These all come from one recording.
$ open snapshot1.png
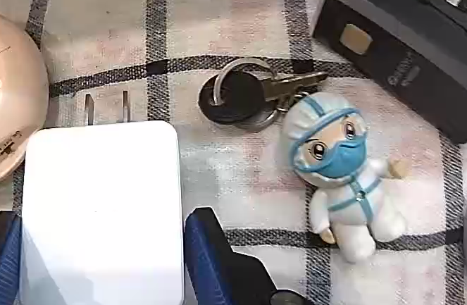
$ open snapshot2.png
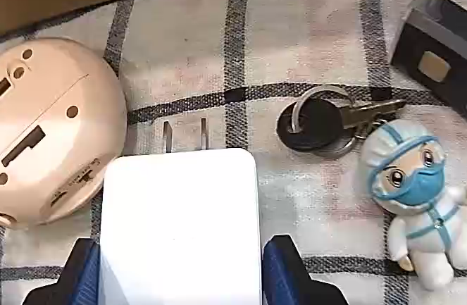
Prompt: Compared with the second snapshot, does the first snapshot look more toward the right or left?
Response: right

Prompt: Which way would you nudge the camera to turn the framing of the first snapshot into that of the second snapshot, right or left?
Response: left

